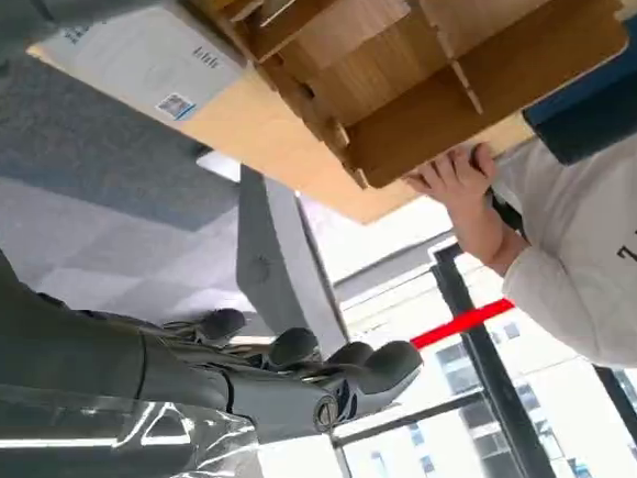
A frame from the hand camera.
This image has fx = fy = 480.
How far back from the lens is the card at (143, 60)? A rough figure will do. Spell it out. -> thirty-two centimetres
i need the depth for point (594, 378)
A rough figure will do. Spell it out. -> two hundred ninety-seven centimetres
camera to point (175, 17) distance pls
A rough figure will do. Spell it out. -> thirty centimetres
From this vantage point, how far off is point (160, 268)? A rough figure will do. Spell it out. -> two hundred fifty-two centimetres
Work out how far point (444, 274) is from the camera's viewpoint. A rough figure will do. Spell it out. -> three hundred seventy centimetres
